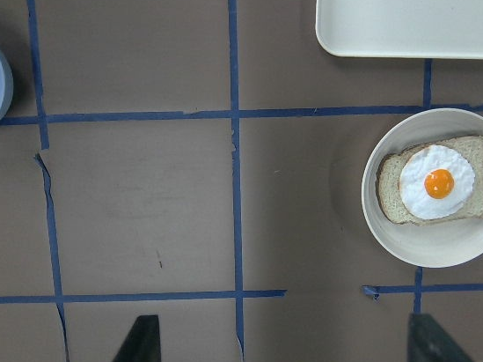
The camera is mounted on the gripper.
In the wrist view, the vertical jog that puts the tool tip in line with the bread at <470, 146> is 5.8 cm up.
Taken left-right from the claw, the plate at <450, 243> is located 24.8 cm to the right.
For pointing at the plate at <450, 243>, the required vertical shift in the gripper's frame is down.
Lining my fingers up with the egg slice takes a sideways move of 21.3 cm to the right.
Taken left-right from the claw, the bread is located 25.7 cm to the right.
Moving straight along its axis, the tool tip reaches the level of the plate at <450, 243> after 36.7 cm.
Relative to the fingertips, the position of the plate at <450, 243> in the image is higher.
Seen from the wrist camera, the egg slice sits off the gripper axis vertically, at 1.7 cm up.
